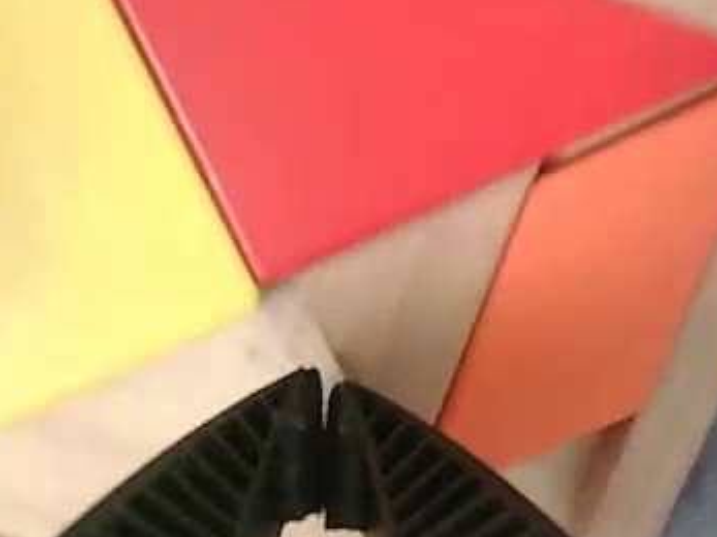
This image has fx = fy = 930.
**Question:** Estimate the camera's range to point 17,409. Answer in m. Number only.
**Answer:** 0.136

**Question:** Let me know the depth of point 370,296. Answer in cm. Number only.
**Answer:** 13.5

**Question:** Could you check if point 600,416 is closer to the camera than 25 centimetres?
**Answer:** Yep

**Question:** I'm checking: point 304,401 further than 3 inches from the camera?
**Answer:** Yep

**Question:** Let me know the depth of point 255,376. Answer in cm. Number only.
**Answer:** 13.8

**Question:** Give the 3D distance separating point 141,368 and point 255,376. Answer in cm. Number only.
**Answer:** 1.7

